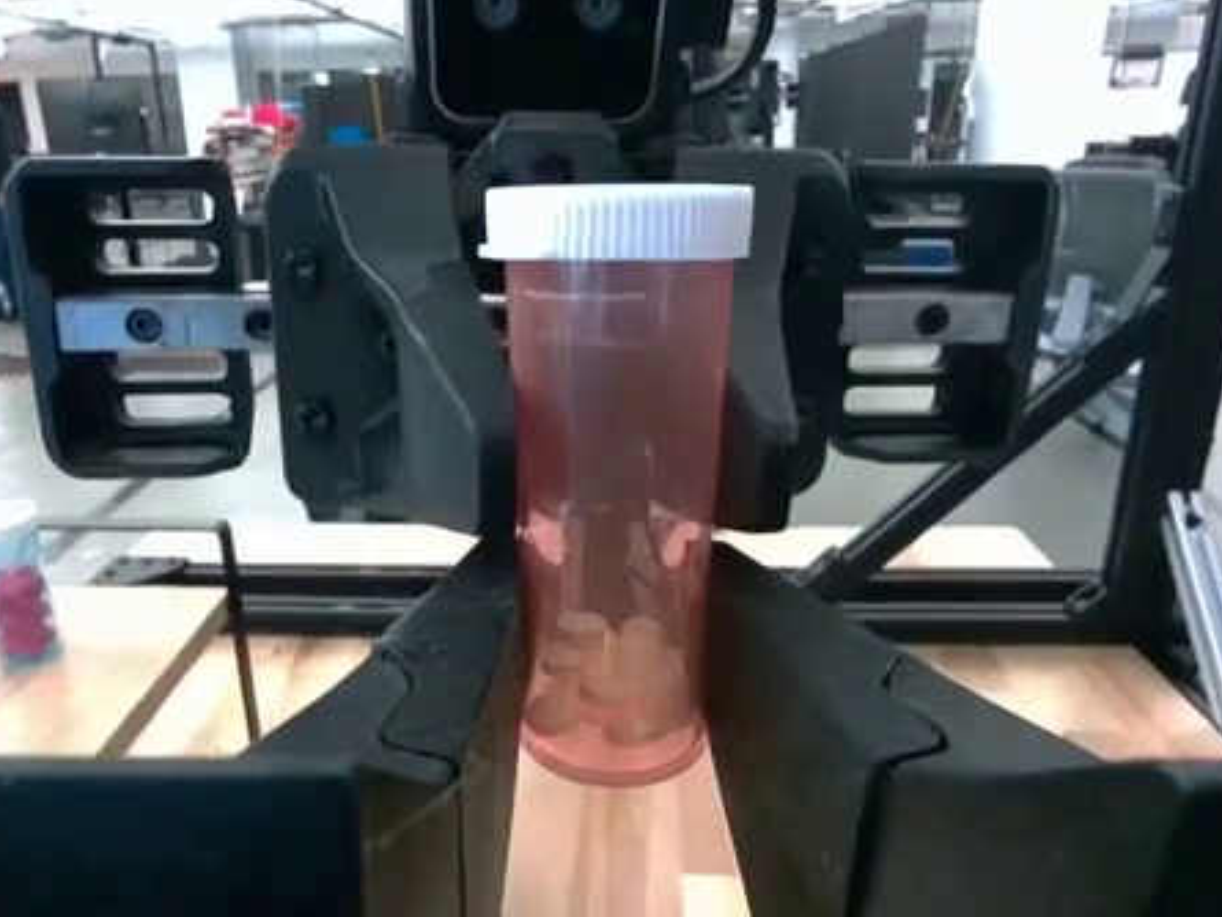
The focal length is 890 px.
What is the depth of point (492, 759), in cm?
6.9
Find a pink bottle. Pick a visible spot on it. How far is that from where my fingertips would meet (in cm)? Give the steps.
Where the fingertips would meet: pixel (624, 585), depth ≈ 11.0 cm
Pink bottle: pixel (619, 253), depth ≈ 9.0 cm
Forward = object depth - fingertip depth = 9.0 - 11.0 = -2.0 cm
Right of the fingertips ≈ -0.2 cm
Down from the fingertips ≈ -3.7 cm
Straight-line distance = √(forward² + right² + down²) = √((-2.0)² + (-0.2)² + (-3.7)²) = 4.2 cm
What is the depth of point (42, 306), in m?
0.159
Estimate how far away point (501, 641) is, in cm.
7.7
